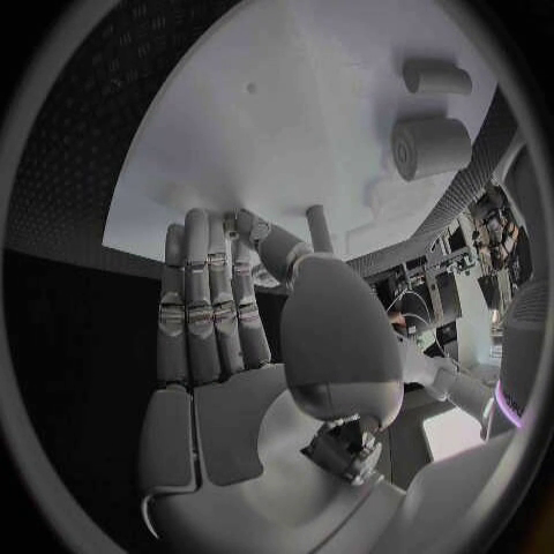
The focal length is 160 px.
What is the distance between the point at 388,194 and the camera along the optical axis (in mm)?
138

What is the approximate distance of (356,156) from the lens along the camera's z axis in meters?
0.10

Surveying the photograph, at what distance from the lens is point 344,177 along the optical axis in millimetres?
117

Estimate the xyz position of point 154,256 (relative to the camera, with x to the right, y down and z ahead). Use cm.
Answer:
(-15.7, -1.9, 16.8)

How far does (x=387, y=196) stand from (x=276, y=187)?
13.1 cm

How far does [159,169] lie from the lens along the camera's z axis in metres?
0.08

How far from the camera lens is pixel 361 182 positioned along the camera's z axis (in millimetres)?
123

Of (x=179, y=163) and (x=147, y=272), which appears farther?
(x=147, y=272)

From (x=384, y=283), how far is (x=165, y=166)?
1890 millimetres

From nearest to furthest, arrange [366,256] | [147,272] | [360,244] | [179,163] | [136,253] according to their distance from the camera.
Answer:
[179,163] → [136,253] → [147,272] → [360,244] → [366,256]

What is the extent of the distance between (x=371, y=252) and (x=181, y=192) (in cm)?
37.9

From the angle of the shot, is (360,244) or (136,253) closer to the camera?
(136,253)

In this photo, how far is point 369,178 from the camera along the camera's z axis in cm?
11.8

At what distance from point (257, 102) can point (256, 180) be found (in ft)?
0.17

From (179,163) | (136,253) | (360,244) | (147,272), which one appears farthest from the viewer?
(360,244)

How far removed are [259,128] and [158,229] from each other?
0.403 feet

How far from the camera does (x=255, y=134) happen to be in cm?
7.8

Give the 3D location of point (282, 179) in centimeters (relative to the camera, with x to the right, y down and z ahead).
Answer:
(0.7, -6.0, 11.4)

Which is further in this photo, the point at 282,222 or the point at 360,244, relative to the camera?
the point at 360,244

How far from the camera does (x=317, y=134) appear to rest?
8.2 cm

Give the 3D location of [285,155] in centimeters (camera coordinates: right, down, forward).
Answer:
(0.8, -6.6, 9.4)

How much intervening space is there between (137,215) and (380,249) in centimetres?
44.8

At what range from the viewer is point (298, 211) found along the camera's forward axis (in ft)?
0.51
